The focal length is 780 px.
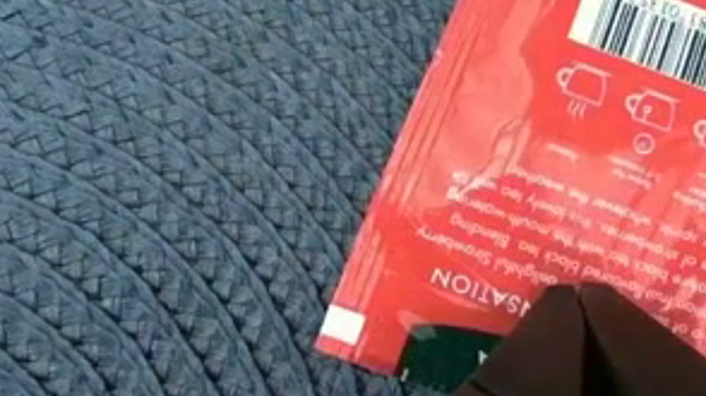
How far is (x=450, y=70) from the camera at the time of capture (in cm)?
11.3

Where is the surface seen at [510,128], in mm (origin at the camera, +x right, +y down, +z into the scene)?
(22, -10, 109)

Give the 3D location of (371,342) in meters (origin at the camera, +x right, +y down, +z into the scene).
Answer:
(0.003, 0.020, 0.109)

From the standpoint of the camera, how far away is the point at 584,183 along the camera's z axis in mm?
105

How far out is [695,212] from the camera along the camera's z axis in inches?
4.03

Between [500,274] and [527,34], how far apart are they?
3.5cm

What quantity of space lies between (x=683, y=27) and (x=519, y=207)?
0.121 ft

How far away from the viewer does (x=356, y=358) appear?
0.11 m

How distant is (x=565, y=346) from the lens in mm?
84

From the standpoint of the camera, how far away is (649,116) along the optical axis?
10.6 centimetres

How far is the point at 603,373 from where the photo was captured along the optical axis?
8.3 centimetres

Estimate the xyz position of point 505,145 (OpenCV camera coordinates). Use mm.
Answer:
(22, -7, 109)

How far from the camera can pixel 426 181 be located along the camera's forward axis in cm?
11.0

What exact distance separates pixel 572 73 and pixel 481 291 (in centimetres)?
3.4

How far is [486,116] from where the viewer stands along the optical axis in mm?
110
